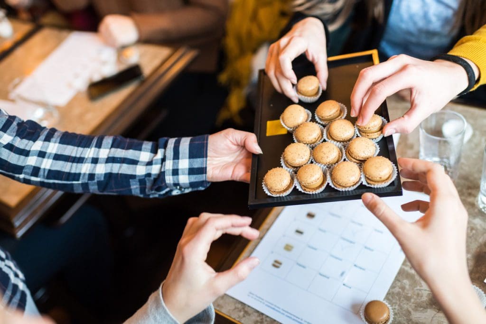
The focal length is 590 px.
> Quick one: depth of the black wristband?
76.3cm.
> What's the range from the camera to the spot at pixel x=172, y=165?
81.3cm.
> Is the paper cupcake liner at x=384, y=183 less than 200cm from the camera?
Yes.
